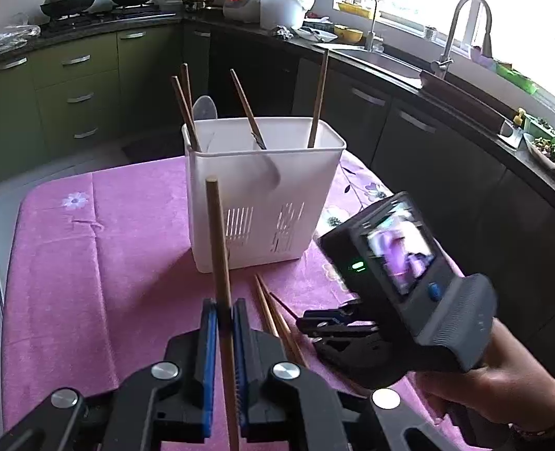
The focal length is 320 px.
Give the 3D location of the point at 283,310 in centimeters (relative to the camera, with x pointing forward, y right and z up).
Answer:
(33.1, 0.8, -9.0)

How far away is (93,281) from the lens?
307 mm

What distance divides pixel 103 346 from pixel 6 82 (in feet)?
5.114

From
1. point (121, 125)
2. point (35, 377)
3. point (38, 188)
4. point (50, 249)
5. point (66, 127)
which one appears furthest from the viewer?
point (121, 125)

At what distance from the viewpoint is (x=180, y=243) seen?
1.221 ft

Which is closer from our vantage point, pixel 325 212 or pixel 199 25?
pixel 325 212

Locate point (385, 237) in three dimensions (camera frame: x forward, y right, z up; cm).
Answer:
(19.3, 6.8, -0.7)

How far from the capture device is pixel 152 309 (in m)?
0.301

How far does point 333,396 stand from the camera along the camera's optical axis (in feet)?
0.233

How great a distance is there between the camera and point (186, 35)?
4.960 feet

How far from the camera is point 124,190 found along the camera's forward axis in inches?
16.81

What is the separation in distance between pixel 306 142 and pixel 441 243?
0.811 m

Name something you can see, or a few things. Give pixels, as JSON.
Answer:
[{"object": "upright chopstick", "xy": [220, 244]}]

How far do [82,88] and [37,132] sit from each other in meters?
0.343

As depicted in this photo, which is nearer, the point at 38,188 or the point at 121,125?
the point at 38,188

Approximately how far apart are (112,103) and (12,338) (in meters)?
1.645

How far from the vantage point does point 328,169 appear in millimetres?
294

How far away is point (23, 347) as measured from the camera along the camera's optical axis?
0.747ft
